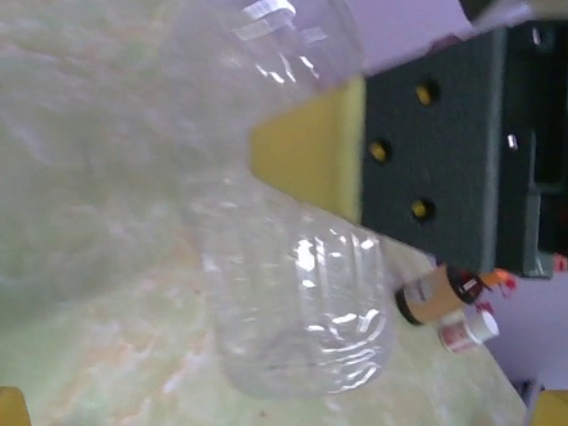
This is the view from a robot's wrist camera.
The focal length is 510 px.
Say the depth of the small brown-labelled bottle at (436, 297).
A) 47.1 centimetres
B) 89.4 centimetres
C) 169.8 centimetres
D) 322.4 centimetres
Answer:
A
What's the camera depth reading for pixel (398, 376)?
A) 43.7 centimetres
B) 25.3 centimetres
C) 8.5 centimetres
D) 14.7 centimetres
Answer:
A
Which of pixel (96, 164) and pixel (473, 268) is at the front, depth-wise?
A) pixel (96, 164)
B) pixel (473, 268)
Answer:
B
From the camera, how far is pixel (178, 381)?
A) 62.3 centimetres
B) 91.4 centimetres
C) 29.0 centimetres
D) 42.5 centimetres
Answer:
C
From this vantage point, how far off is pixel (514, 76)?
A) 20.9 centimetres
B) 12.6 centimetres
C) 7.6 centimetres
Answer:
B
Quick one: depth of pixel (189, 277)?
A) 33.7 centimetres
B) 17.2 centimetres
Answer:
A
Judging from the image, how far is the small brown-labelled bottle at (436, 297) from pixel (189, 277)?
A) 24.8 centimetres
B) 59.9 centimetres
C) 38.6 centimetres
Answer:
A
